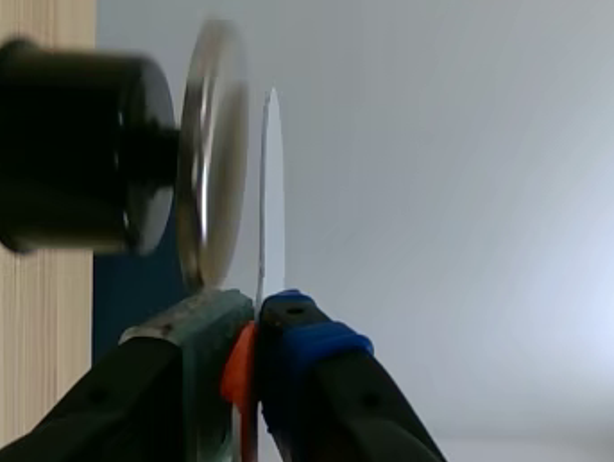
<question>Okay, the spot at (557, 239) versus the spot at (383, 301): which one's closer to the camera?</question>
<answer>It looks like the spot at (557, 239) is nearer.</answer>
<question>Is the gap between the camera and the spot at (477, 346) smaller than 500 cm? Answer yes or no.</question>
<answer>yes</answer>
<question>Camera-wise, the spot at (366, 366) or the spot at (355, 36), which is closer?</question>
<answer>The spot at (366, 366) is closer to the camera.</answer>
<question>Measure the spot at (598, 172) to the spot at (355, 36), straight line.</question>
<answer>58 cm or so.</answer>
